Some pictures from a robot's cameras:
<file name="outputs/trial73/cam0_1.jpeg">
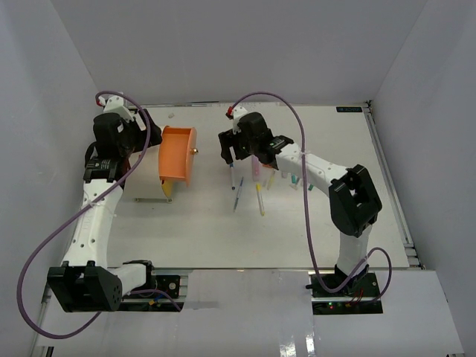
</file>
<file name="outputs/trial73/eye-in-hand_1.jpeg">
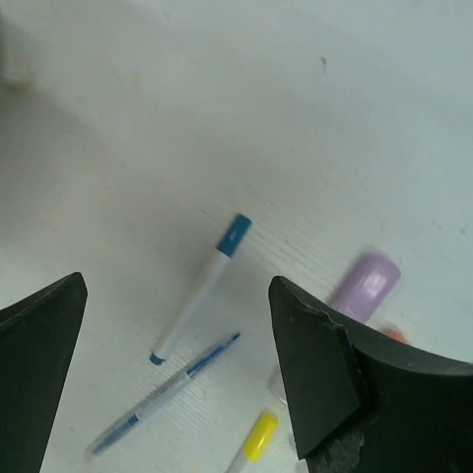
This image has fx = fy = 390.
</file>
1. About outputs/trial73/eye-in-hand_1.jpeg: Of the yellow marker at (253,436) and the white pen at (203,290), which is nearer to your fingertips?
the white pen
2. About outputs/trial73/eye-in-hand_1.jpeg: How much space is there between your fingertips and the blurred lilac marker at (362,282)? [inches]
6.2 inches
